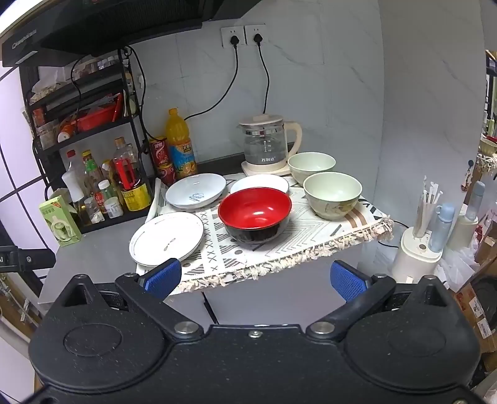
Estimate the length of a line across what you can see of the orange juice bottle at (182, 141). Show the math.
Actual size ≈ 7.8 cm
Edges: (168, 145), (191, 140)
Size in pixels = √((191 - 168)² + (145 - 140)²) = 24 px
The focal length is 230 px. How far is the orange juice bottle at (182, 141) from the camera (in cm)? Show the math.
Distance = focal length · actual size / size in pixels = 230 · 7.8 / 24 = 74.8 cm
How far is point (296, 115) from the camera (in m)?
0.893
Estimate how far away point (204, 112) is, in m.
0.758
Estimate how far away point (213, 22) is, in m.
0.607
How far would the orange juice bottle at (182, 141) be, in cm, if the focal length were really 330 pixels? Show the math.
Distance = focal length · actual size / size in pixels = 330 · 7.8 / 24 = 107.2 cm
